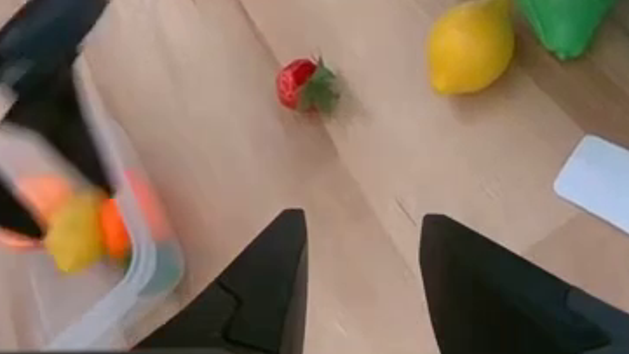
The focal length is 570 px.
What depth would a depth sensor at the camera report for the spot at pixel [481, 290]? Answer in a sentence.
The camera is 0.079 m from the spot at pixel [481, 290].

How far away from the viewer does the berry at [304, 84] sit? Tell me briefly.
Close to 0.331 m.

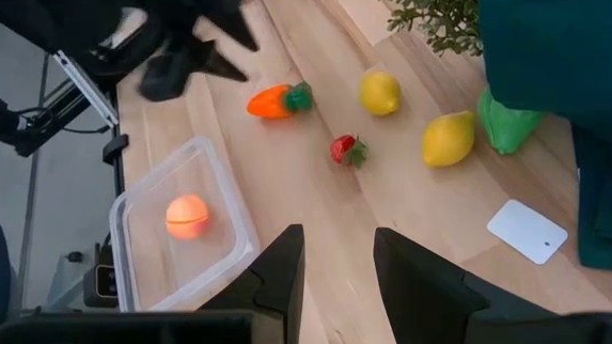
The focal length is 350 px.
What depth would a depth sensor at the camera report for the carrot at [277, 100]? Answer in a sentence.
The camera is 0.424 m from the carrot at [277, 100].

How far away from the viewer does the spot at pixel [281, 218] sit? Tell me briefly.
Close to 0.395 m.

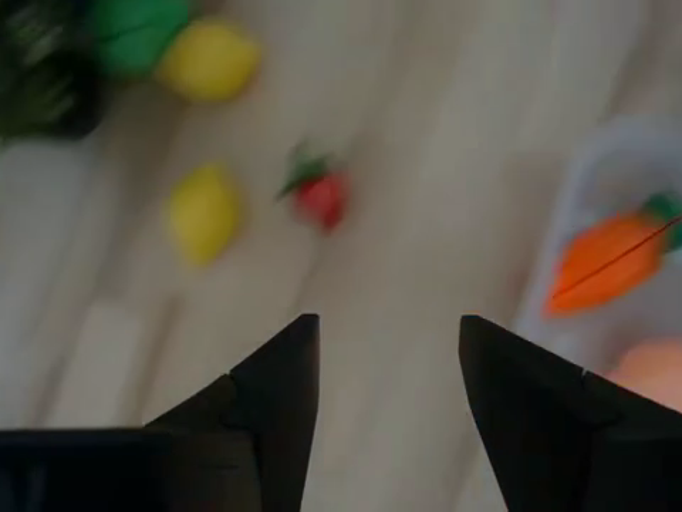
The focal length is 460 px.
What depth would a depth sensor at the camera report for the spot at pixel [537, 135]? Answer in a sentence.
The camera is 0.279 m from the spot at pixel [537, 135].

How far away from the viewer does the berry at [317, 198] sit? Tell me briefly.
Close to 0.274 m.

